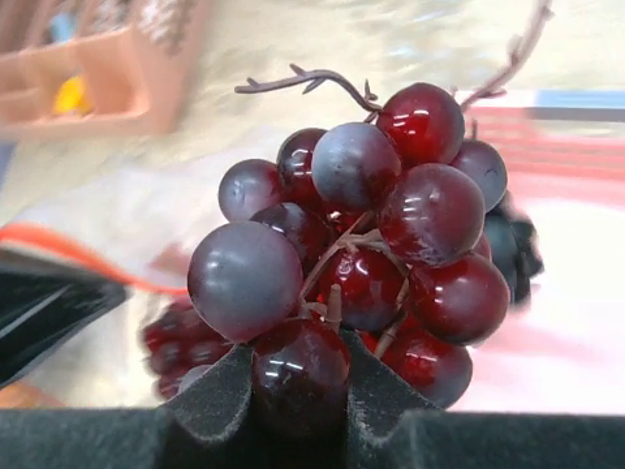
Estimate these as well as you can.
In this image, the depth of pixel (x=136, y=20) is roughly 56.4 cm.
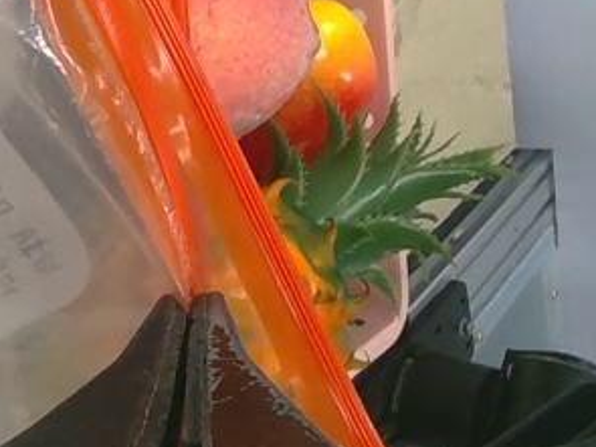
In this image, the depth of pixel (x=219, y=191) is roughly 13.2 cm.
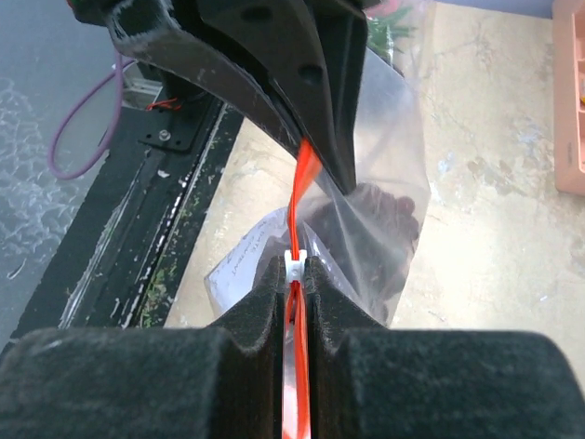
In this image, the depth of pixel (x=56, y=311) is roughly 38.1 cm.
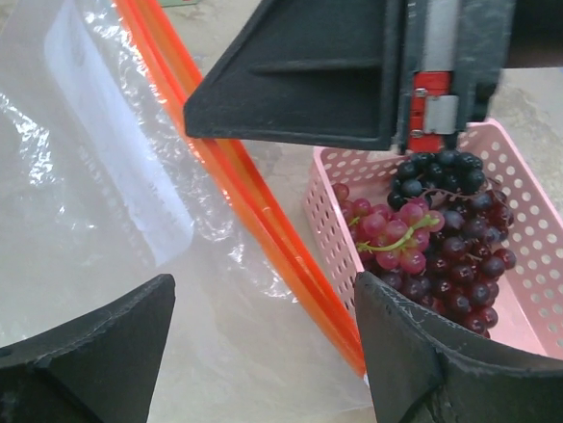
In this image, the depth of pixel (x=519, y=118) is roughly 51.2 cm.
